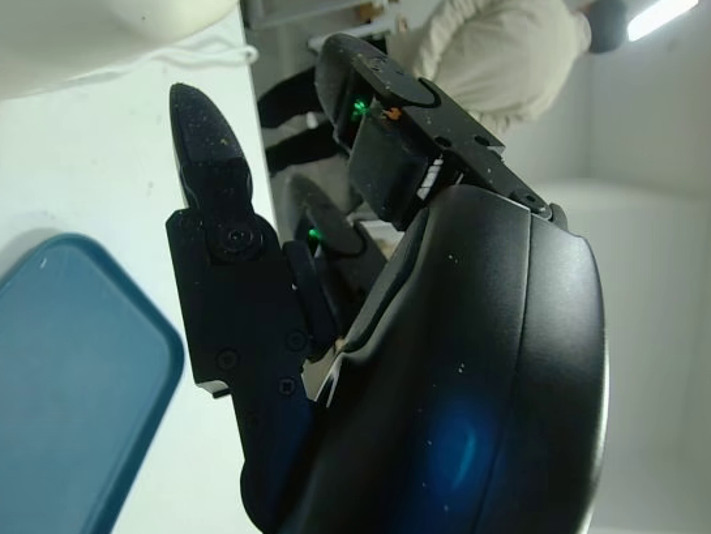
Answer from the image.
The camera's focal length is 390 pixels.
The spot at x=3, y=25 appears at a camera distance of 10 cm.
Relative to the camera, the spot at x=46, y=430 sits at a depth of 23 cm.
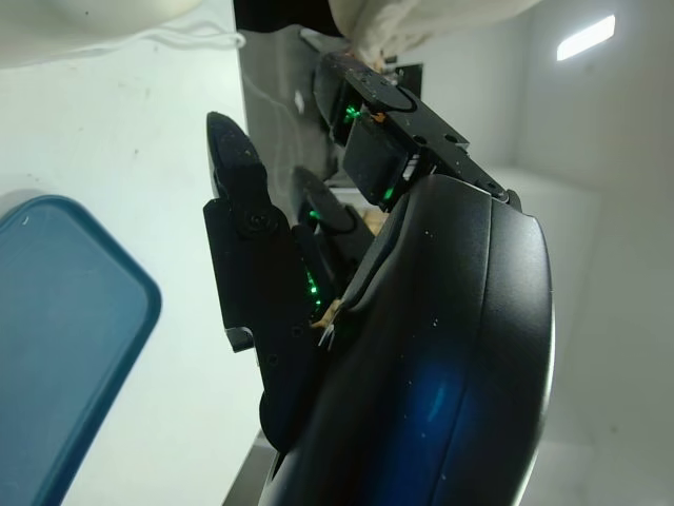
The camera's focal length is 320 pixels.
The spot at x=461, y=79 appears at a camera distance of 374 cm.
Relative to the camera, the spot at x=222, y=432 sits at a depth of 50 cm.
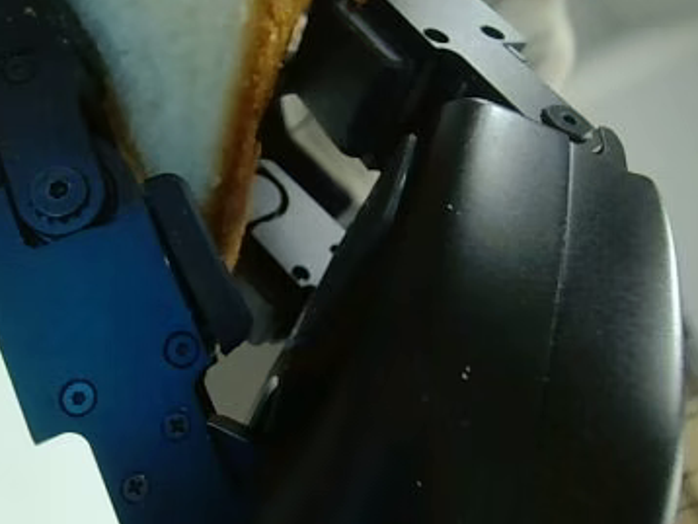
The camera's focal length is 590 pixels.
The spot at x=36, y=406 appears at a camera distance of 7 cm.
Relative to the camera, the spot at x=104, y=310 sits at a depth of 7 cm.
